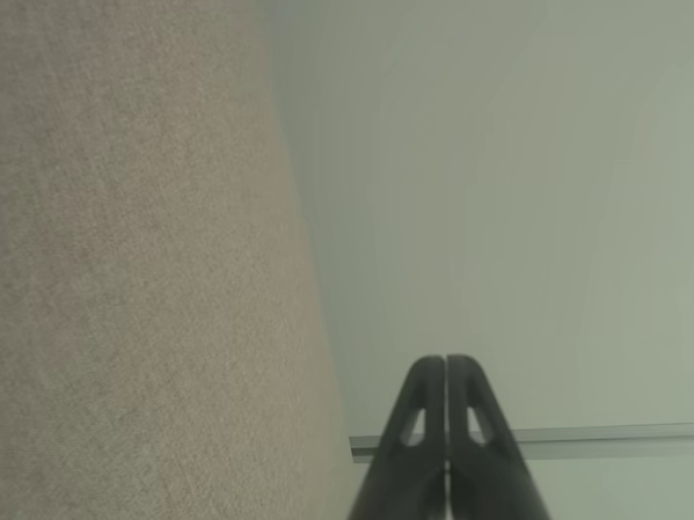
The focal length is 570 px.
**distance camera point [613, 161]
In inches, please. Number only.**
25.8

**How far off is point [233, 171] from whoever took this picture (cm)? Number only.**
34.4

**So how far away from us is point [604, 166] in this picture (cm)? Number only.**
66.1

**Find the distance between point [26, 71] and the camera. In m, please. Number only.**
0.202

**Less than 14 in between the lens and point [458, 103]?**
no

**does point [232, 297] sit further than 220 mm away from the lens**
yes

